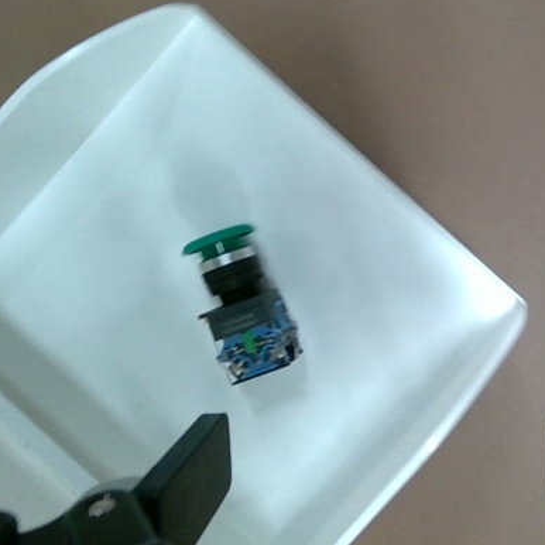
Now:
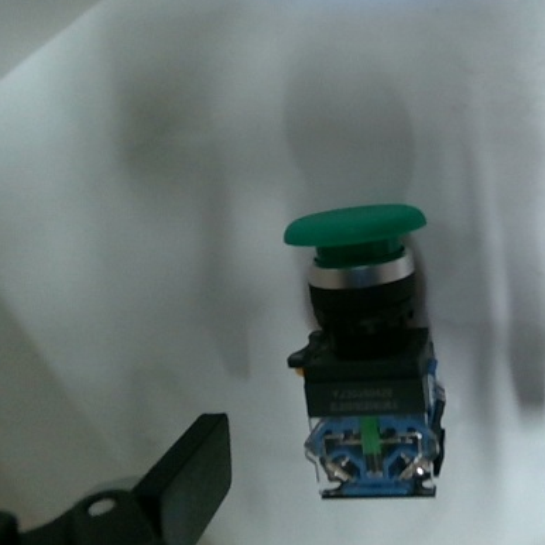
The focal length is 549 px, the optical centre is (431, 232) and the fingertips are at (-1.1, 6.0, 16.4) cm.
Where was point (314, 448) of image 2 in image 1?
[221, 358]
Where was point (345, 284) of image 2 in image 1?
[217, 265]
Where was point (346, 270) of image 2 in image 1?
[216, 258]
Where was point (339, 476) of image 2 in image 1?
[240, 372]
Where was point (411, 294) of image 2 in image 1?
[256, 265]
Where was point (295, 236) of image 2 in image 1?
[188, 249]
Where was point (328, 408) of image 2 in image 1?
[223, 333]
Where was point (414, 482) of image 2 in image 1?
[278, 361]
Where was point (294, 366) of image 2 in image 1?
[202, 317]
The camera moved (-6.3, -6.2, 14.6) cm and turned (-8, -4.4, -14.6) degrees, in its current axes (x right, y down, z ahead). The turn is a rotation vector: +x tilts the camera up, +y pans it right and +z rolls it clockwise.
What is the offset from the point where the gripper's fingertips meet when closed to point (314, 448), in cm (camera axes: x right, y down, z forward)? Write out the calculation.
In image 1: (221, 358)
Lens distortion: small
With the camera's turn undone = (221, 358) rotated by (8, 4.4, 14.6) degrees = (256, 229)
Disparity in y = 229 - 448 = -219 px
Pixels from centre = 229 - 232 = -3 px
Depth = (focal length · move down - pixels from centre · move ahead) / disparity = (549 · (-6.2) - (-3) · 14.6) / (-219) = (-3403.8 - (-43.8)) / (-219) = -3360 / (-219) = 15.3 cm
Right of the camera = (x - centre x) · depth / focal length = (314 - 431) · 15.3 / 549 = -3.3 cm
Down from the camera = (y - centre y) · depth / focal length = (448 - 232) · 15.3 / 549 = 6.0 cm
Offset = (right, down, depth) - fingertips = (-3.3, 6.0, 15.3) - (-1.1, 6.0, 16.4) = (-2.2, 0.0, -1.1) cm
Between the fingers? maybe
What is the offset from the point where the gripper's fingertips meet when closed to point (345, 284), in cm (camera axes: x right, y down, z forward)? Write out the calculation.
In image 1: (217, 265)
Lens distortion: small
With the camera's turn undone = (217, 265) rotated by (8, 4.4, 14.6) degrees = (271, 140)
Disparity in y = 140 - 284 = -144 px
Pixels from centre = 140 - 232 = -92 px
Depth = (focal length · move down - pixels from centre · move ahead) / disparity = (549 · (-6.2) - (-92) · 14.6) / (-144) = (-3403.8 - (-1343.2)) / (-144) = -2060.6 / (-144) = 14.3 cm
Right of the camera = (x - centre x) · depth / focal length = (345 - 431) · 14.3 / 549 = -2.2 cm
Down from the camera = (y - centre y) · depth / focal length = (284 - 232) · 14.3 / 549 = 1.4 cm
Offset = (right, down, depth) - fingertips = (-2.2, 1.4, 14.3) - (-1.1, 6.0, 16.4) = (-1.1, -4.6, -2.1) cm
Between the fingers? no
